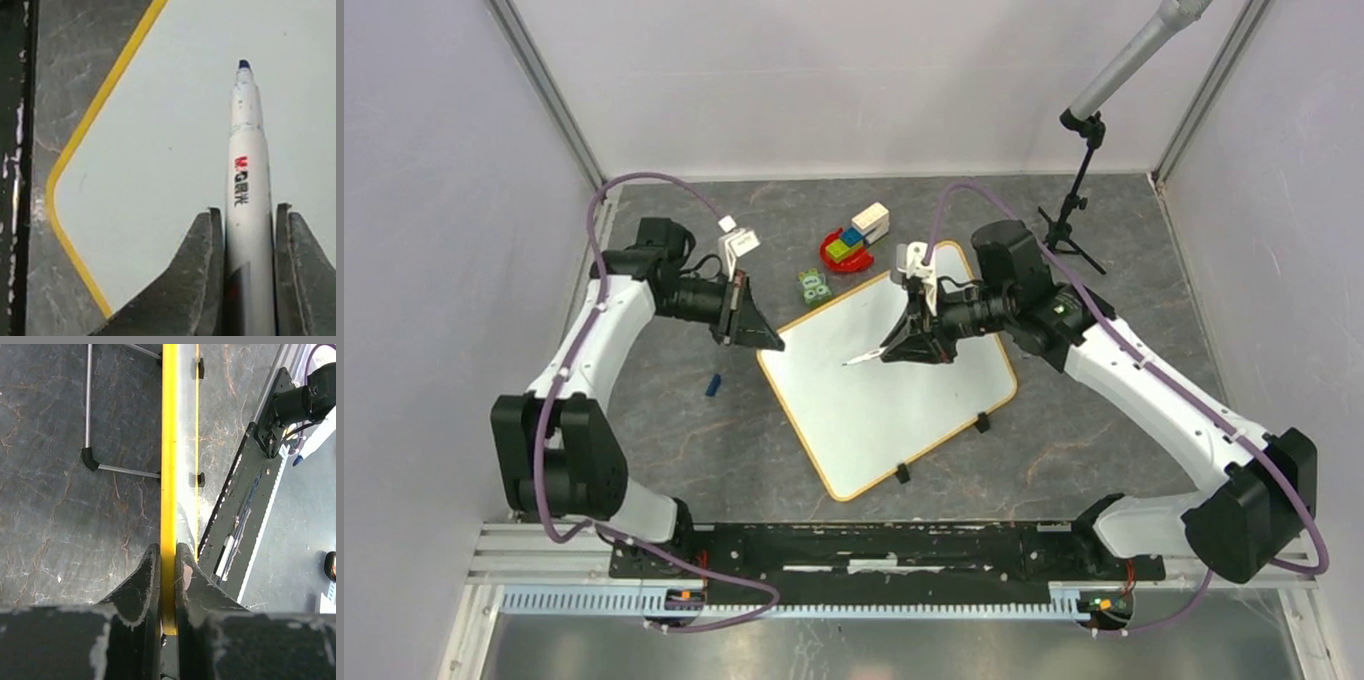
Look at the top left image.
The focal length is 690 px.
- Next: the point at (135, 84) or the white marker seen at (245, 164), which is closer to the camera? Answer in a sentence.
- In the comparison between the point at (135, 84) and the white marker seen at (245, 164), the closer to the camera is the white marker seen at (245, 164).
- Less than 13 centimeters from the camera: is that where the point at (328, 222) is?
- nope
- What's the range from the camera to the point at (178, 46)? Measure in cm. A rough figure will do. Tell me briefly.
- The point at (178, 46) is at a depth of 30 centimeters.
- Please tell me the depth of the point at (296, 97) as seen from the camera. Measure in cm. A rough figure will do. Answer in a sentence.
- The camera sees the point at (296, 97) at a depth of 25 centimeters.
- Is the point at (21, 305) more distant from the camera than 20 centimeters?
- yep
